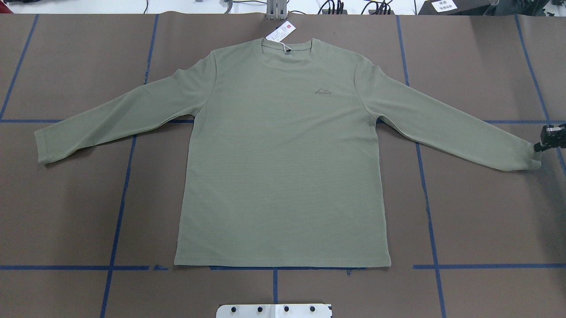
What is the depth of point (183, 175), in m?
0.83
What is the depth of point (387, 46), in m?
1.00
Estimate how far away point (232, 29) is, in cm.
102.1
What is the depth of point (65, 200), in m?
0.81
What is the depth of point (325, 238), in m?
0.78
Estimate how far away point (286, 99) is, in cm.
92.4
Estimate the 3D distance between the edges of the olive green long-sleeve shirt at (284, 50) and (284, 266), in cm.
64.8
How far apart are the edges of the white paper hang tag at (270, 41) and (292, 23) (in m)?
0.10
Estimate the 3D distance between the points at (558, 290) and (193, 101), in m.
1.06
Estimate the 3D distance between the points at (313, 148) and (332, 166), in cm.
7.2
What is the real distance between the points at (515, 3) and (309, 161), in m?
1.02
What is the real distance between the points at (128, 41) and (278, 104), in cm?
53.5
